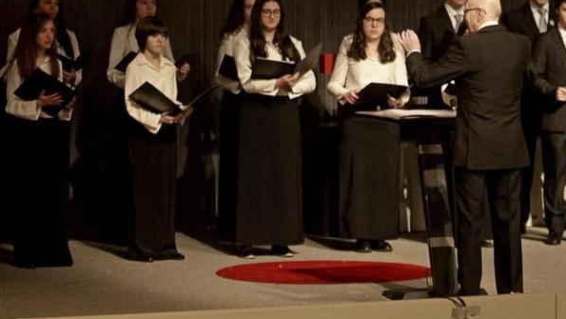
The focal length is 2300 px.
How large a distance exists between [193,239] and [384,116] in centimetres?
403

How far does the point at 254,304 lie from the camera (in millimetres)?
9690

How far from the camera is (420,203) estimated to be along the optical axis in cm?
1430

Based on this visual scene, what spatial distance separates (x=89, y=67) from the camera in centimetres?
1369

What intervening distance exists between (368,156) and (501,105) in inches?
131

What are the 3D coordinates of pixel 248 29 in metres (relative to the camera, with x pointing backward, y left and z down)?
(-12.22, 0.18, -0.69)

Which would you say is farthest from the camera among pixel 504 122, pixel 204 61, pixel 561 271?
pixel 204 61

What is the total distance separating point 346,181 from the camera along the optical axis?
41.1 ft

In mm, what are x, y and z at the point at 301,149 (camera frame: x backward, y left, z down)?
(-13456, -106, -61)

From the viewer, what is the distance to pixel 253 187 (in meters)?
12.2

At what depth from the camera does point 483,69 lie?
9053 millimetres

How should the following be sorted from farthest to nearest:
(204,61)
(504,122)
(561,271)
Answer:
(204,61) → (561,271) → (504,122)

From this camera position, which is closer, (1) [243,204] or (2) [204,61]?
(1) [243,204]

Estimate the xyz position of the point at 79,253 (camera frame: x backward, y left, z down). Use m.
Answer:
(-12.59, 1.12, 0.52)

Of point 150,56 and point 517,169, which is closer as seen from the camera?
point 517,169

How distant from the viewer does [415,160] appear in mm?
14363

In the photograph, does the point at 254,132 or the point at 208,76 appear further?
the point at 208,76

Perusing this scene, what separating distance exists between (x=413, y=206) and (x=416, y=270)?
10.1ft

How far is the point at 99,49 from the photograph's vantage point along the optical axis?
37.9 ft

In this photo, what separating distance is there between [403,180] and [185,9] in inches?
69.6

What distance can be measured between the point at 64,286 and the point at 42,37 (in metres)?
1.51

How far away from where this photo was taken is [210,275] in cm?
1112

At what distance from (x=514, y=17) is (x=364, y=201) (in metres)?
1.77
